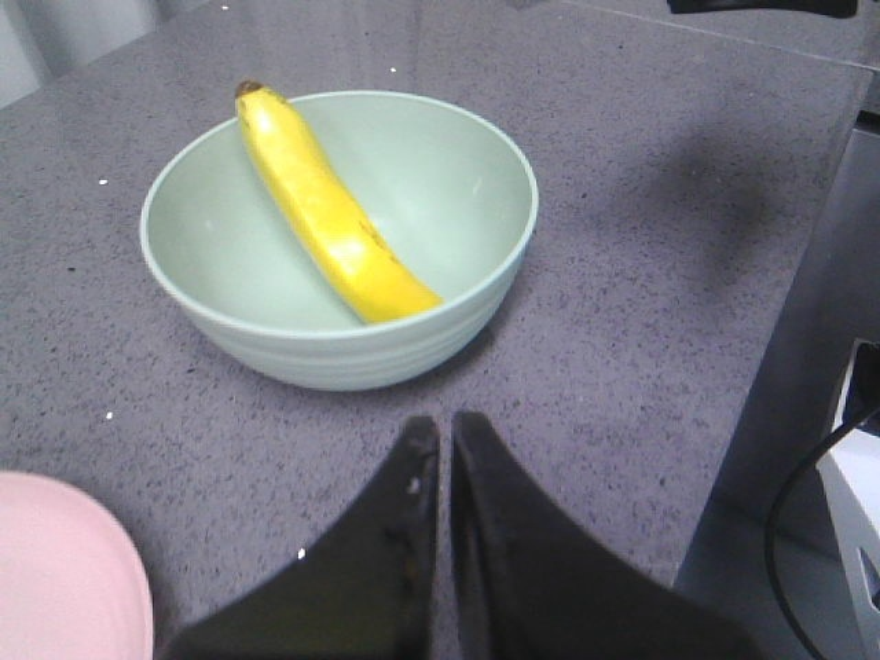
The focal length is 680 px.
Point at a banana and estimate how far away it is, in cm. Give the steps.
Location: (334, 230)
Endpoints: (293, 228), (346, 188)
Apparent span = √((346 − 293)² + (228 − 188)²) = 66 px
Actual span ≈ 3.6 cm
Distance from the camera = focal length × actual span / apparent span = 680 × 3.6 / 66 = 37.1 cm
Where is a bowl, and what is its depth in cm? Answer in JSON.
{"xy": [444, 184], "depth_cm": 41.3}
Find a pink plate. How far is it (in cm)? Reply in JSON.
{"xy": [74, 590], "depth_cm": 28.2}
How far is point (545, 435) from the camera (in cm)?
34.7
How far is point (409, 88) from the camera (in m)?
0.584
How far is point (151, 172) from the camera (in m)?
0.494
